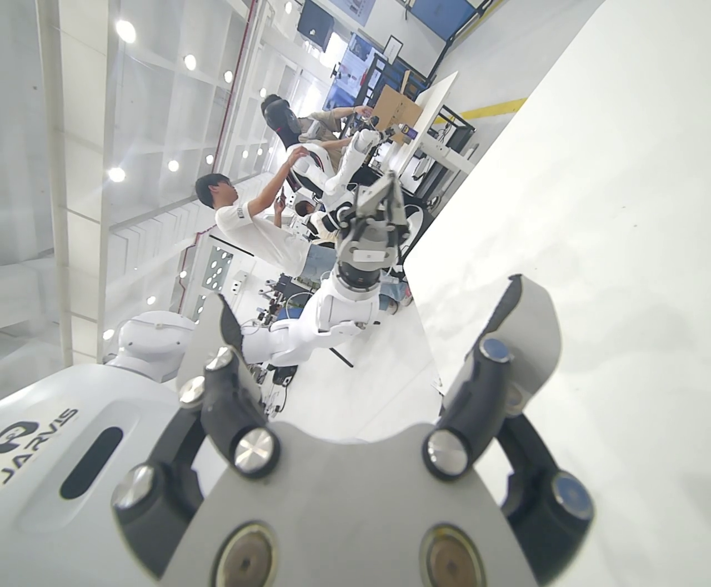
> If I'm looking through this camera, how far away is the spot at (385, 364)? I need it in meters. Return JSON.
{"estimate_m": 2.016}
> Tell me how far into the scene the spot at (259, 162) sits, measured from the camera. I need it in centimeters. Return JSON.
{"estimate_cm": 570.1}
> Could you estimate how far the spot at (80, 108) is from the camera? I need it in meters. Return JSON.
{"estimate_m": 2.577}
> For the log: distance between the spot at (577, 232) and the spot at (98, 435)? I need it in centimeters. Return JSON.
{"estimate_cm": 60.3}
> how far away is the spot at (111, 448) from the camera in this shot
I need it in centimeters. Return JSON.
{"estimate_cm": 29.0}
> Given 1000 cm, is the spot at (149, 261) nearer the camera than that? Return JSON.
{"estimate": true}
